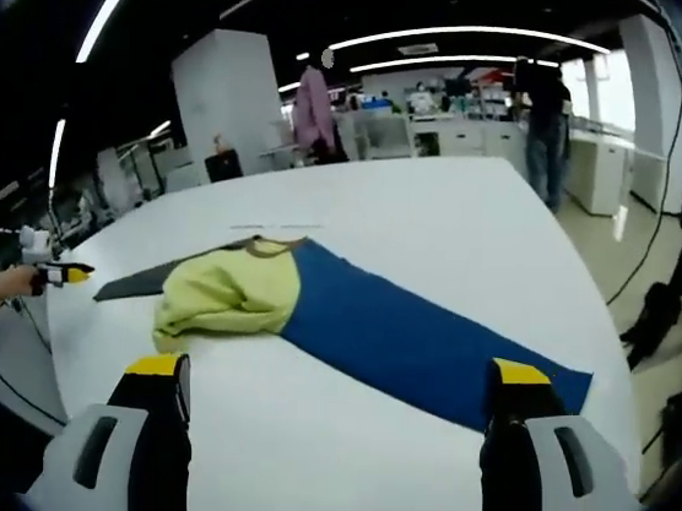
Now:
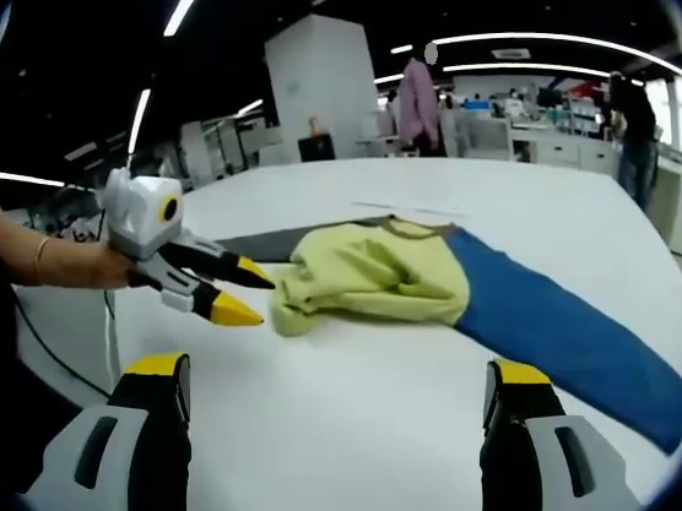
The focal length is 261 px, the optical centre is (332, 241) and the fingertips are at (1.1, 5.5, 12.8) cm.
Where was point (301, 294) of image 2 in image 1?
[163, 321]
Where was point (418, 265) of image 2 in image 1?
[252, 284]
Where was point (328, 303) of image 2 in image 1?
[188, 325]
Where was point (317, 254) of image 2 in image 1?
[173, 286]
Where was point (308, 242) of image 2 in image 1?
[173, 275]
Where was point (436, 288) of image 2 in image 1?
[261, 303]
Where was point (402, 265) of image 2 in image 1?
[238, 286]
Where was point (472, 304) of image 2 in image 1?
[296, 314]
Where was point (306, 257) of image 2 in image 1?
[168, 290]
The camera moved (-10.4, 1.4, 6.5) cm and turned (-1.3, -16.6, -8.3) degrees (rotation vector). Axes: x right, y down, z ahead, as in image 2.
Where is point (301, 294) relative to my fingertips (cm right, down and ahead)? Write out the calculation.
In image 1: (163, 321)
Lens distortion: too large to triangulate
Depth ≈ 25.5 cm
Right of the camera = (x - centre x) * depth / focal length = (301 - 332) * 25.5 / 261 = -3.0 cm
Down from the camera = (y - centre y) * depth / focal length = (294 - 241) * 25.5 / 261 = 5.2 cm
From the fingertips = (right, down, depth) - fingertips = (-3.0, 5.2, 25.5) - (1.1, 5.5, 12.8) = (-4.1, -0.3, 12.7) cm
Is that point where the fingertips would close? no
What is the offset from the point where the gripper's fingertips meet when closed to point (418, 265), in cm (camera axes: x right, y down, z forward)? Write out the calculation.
In image 1: (252, 284)
Lens distortion: too large to triangulate
Depth ≈ 26.4 cm
Right of the camera ≈ 9.1 cm
Down from the camera ≈ 2.5 cm
From the fingertips = (right, down, depth) - fingertips = (9.1, 2.5, 26.4) - (1.1, 5.5, 12.8) = (8.0, -3.0, 13.6) cm
Is that point where the fingertips would close? no
